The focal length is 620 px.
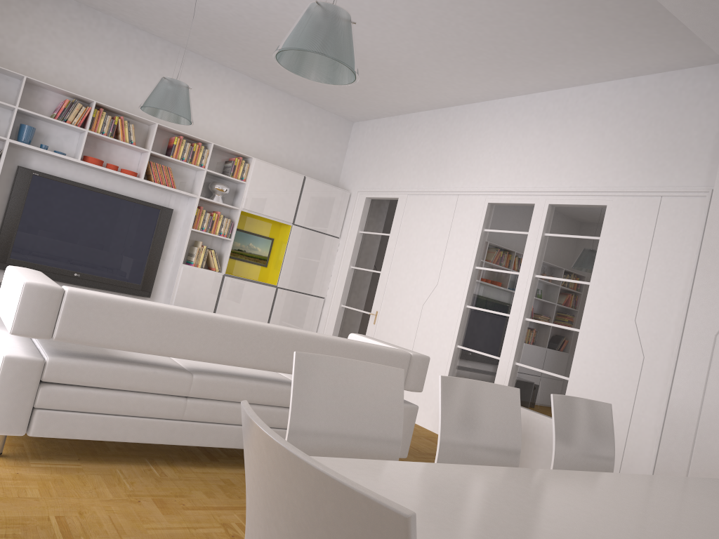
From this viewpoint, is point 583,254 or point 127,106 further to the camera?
point 127,106

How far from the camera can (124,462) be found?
3303 millimetres

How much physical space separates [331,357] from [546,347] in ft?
12.2

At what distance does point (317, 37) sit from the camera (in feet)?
10.1

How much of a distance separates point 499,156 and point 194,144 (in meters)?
3.48

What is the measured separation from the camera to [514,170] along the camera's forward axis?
6.14 meters

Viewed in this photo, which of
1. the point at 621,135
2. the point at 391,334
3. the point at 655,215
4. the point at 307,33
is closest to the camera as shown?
the point at 307,33

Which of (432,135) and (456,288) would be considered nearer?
(456,288)

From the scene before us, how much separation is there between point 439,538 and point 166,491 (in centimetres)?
219

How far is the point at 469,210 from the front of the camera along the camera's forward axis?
6523mm

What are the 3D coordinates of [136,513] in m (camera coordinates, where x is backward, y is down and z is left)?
(-2.72, 1.12, 0.97)

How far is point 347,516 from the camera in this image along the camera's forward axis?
0.78m

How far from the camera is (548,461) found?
16.7 ft

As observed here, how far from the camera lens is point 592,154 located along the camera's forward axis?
5450 mm

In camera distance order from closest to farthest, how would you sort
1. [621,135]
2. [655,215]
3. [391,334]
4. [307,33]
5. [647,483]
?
[647,483]
[307,33]
[655,215]
[621,135]
[391,334]

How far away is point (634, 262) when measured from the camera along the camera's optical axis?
4.90 meters

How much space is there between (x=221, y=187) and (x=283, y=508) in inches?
268

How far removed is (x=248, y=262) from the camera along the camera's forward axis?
7.99 m

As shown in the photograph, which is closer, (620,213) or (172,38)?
(620,213)

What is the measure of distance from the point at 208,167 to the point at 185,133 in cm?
59

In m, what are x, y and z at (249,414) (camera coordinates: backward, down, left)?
(-1.02, 0.26, 0.18)

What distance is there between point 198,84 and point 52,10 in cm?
169

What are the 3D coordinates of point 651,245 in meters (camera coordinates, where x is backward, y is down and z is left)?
(-4.81, -0.09, -2.26)
